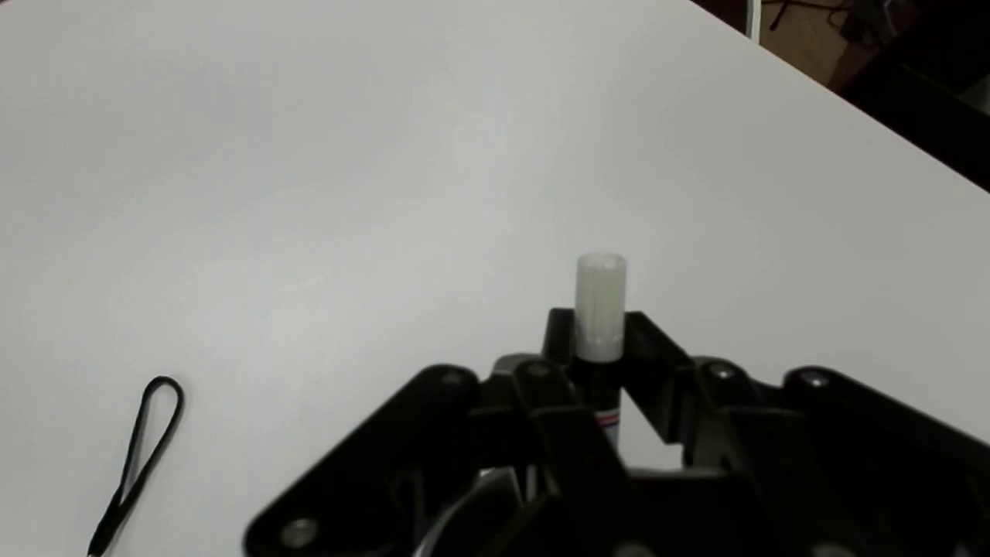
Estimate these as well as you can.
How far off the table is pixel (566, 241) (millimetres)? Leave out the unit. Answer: 0
